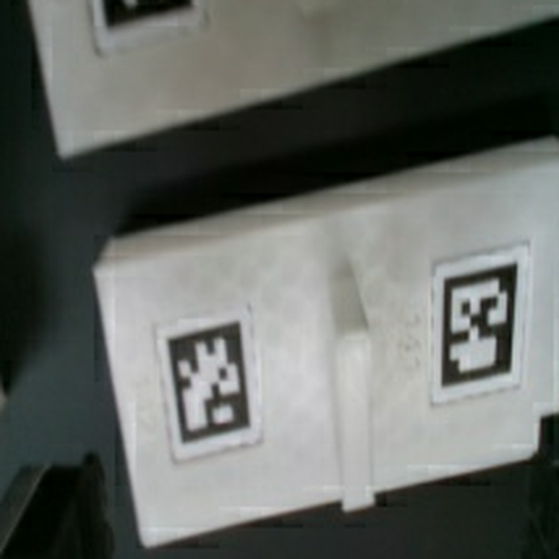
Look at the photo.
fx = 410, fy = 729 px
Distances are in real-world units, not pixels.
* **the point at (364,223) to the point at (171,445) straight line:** 0.065 m
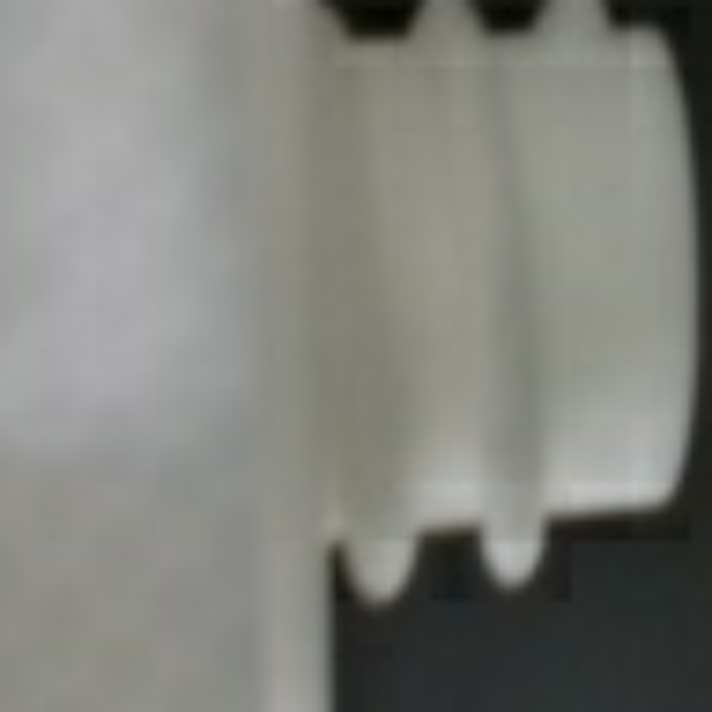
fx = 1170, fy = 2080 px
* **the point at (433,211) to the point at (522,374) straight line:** 0.009 m
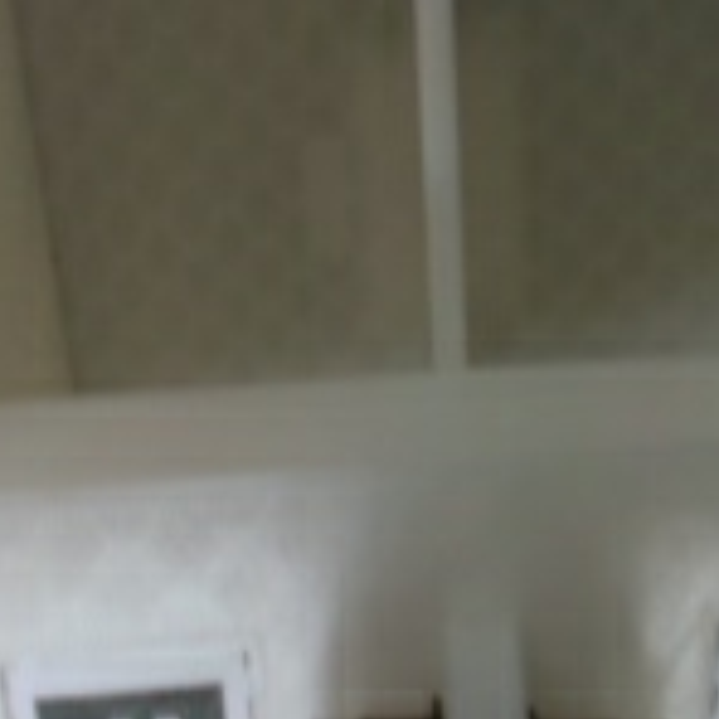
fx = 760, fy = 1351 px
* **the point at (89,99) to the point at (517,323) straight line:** 0.072 m
